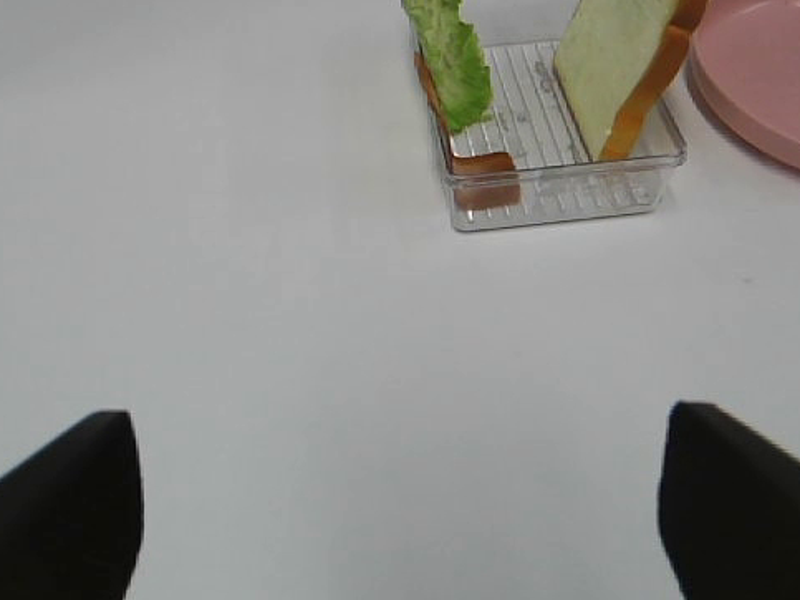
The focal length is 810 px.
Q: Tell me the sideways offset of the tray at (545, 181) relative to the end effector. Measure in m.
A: Right 0.085 m.
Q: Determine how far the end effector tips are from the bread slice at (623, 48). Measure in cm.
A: Around 40.2 cm.
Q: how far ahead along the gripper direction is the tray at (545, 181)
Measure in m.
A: Around 0.327 m.
